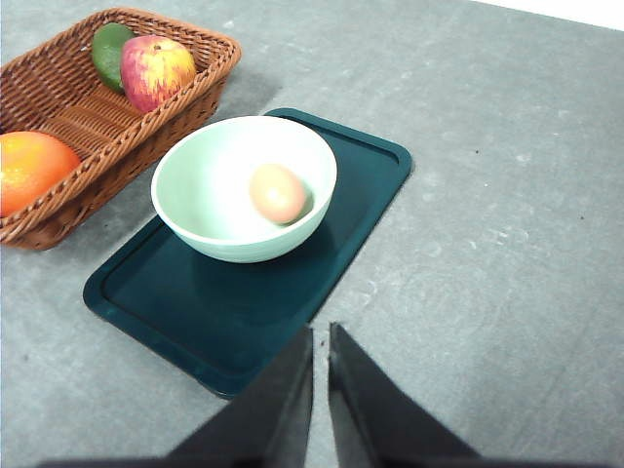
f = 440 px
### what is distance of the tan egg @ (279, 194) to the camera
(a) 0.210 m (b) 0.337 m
(b) 0.337 m

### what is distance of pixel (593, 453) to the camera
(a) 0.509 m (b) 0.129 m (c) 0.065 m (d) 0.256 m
(d) 0.256 m

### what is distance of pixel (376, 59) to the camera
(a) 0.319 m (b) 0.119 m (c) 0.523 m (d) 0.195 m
(c) 0.523 m

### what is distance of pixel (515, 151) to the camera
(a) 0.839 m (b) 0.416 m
(b) 0.416 m

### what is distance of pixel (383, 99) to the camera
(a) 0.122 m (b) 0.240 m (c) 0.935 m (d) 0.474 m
(d) 0.474 m

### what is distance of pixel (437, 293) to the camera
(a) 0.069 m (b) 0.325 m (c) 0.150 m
(b) 0.325 m

